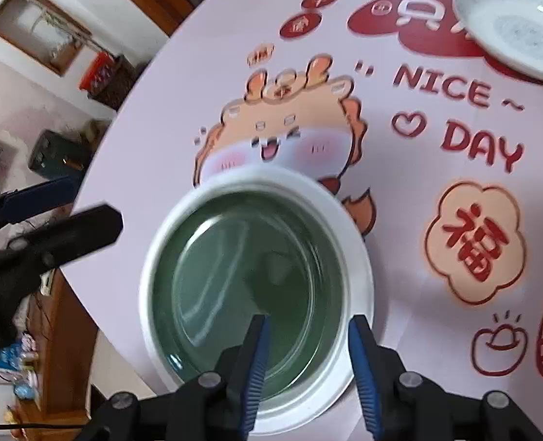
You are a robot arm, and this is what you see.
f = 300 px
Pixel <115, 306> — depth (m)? 0.328 m.
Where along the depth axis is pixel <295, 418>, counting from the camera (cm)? 18.0 cm.
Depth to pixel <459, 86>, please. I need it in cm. 21.4 cm.
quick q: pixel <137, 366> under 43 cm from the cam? Yes.
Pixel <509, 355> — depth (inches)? 5.5 in.
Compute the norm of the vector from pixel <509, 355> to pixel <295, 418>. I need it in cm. 16.2 cm.
